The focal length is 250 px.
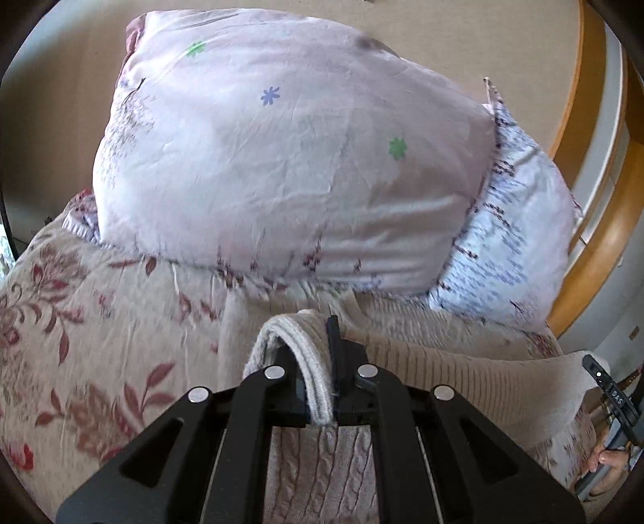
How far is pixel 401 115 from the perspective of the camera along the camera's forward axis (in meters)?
0.212

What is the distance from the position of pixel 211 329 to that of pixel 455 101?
38.4 cm

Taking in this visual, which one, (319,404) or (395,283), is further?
(395,283)

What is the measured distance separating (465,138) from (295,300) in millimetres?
298

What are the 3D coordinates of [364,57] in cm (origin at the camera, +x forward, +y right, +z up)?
(18.2, 4.3, 20.6)

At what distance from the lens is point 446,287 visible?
1.181 feet

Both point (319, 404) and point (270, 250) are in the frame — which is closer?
point (319, 404)

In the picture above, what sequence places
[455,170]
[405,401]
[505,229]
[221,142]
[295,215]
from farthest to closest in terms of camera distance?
[505,229]
[455,170]
[295,215]
[221,142]
[405,401]

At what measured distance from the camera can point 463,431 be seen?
52 millimetres

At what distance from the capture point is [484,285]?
340mm

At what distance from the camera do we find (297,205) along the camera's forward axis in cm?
22.8

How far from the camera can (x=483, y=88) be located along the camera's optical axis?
282 millimetres

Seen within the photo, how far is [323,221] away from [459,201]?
0.683ft

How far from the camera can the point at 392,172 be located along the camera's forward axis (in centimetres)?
23.5

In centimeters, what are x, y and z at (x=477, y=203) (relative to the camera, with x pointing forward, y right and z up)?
(33.1, 25.1, 9.5)

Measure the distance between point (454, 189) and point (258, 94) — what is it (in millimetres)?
262

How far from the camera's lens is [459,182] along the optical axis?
0.922 feet
